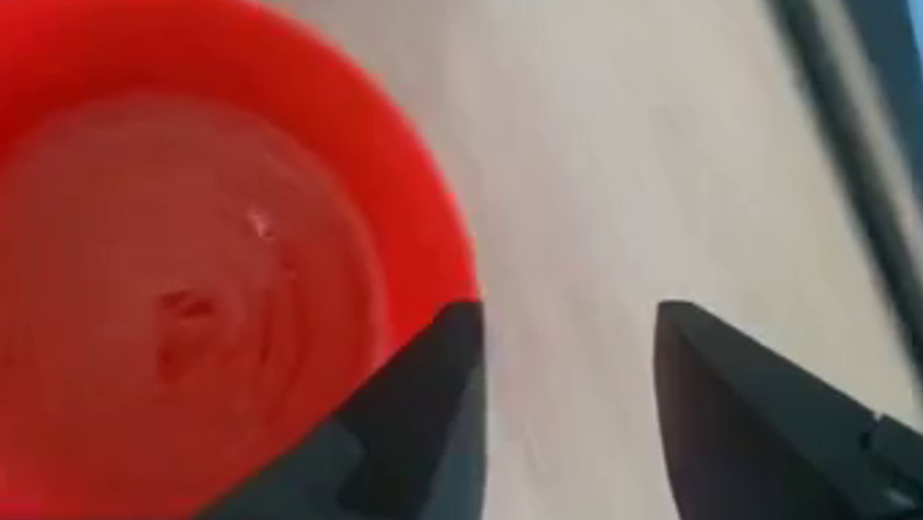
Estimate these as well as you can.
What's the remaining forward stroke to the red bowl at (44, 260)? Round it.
Roughly 0.10 metres.
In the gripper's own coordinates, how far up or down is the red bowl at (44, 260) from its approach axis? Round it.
Down 0.03 metres.
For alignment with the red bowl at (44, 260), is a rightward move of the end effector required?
No
